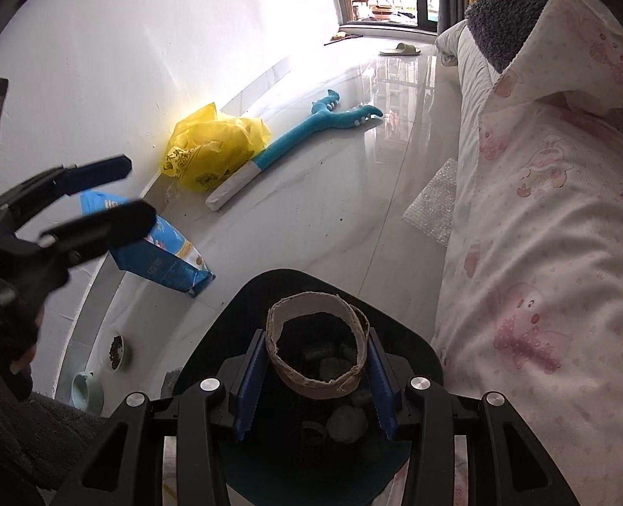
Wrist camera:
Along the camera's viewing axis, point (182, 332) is 55.8 cm out.
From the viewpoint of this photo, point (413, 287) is 50.4 cm away.
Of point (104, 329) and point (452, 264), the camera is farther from point (104, 329).
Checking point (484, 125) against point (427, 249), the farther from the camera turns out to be point (427, 249).
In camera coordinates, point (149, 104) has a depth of 59.8 cm.
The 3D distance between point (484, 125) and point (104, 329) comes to 98.9 cm.
